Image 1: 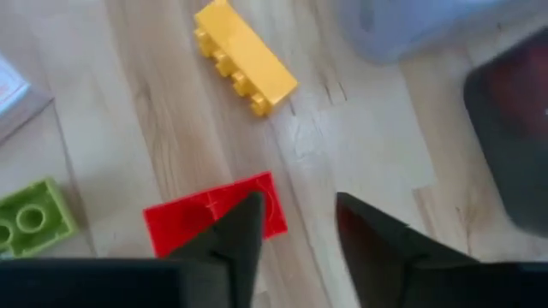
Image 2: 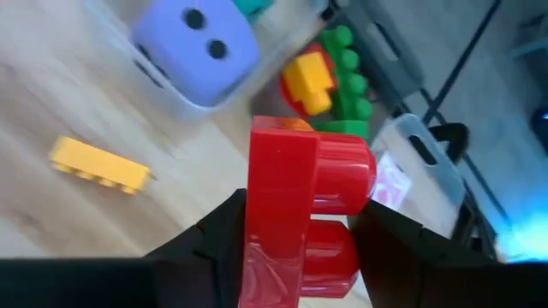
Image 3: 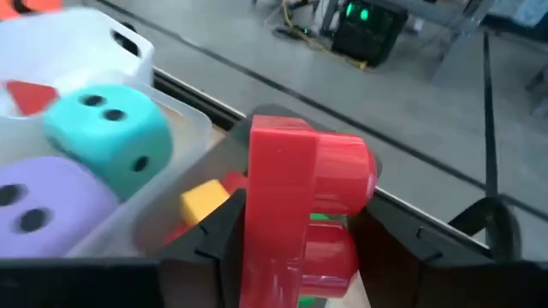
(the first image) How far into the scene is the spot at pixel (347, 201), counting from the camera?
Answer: about 9.4 cm
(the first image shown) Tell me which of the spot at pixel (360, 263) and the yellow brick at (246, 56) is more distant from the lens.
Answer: the yellow brick at (246, 56)
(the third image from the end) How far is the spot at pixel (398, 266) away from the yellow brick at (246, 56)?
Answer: about 12.5 cm
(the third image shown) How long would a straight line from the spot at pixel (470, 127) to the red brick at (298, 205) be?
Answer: about 268.8 cm
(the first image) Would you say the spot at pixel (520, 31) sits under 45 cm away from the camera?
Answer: yes
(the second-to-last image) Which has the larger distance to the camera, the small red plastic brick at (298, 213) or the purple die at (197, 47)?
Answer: the purple die
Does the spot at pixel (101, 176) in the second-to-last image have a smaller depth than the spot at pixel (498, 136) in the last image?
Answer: yes
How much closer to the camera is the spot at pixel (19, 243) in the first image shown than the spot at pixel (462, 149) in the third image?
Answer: 187.0 cm
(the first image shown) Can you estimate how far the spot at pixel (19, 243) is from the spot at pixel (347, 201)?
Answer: about 16.3 cm
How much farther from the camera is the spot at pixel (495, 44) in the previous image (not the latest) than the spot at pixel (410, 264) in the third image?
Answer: 260.1 cm
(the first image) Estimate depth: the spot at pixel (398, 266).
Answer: about 6.2 cm
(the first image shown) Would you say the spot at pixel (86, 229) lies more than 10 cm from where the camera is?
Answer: yes
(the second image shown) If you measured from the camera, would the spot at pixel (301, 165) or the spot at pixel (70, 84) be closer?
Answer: the spot at pixel (301, 165)
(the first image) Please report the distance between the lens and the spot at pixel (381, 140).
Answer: about 18.7 cm
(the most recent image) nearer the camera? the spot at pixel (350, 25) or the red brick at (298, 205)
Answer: the red brick at (298, 205)
